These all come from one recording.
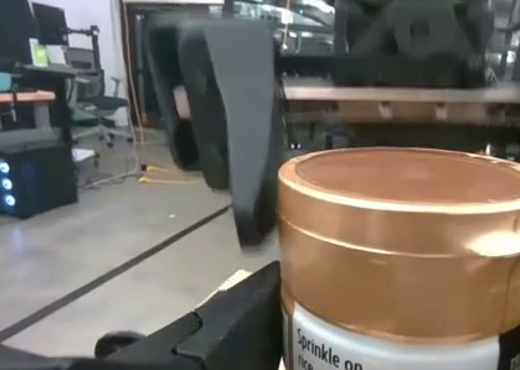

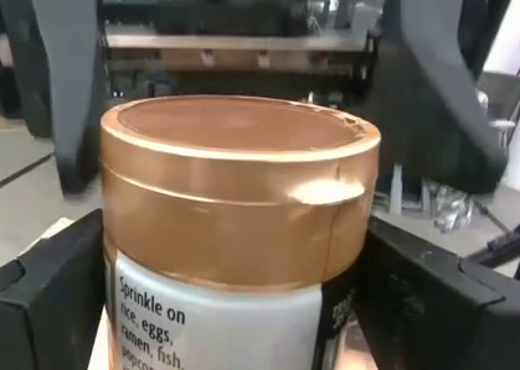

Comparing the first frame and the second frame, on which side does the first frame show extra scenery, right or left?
left

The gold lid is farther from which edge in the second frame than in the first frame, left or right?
right

